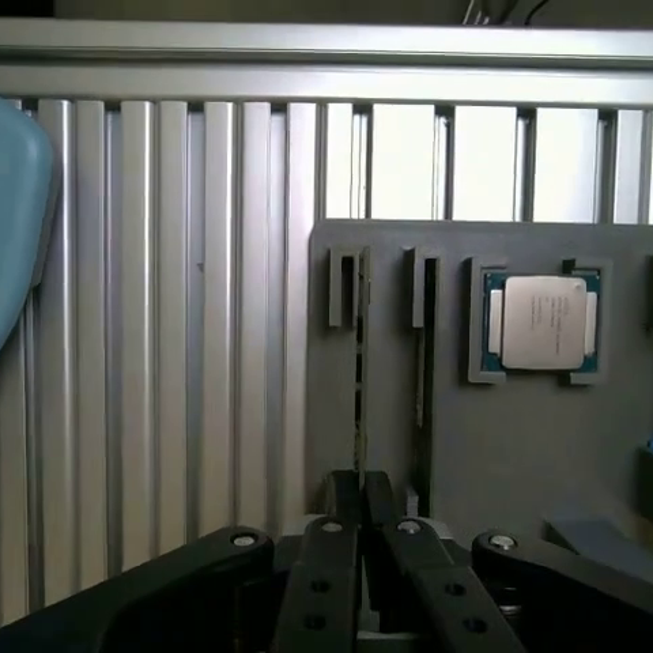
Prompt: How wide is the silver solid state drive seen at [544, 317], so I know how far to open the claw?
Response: 3.8cm

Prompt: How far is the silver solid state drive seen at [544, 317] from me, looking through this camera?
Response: 24.0cm

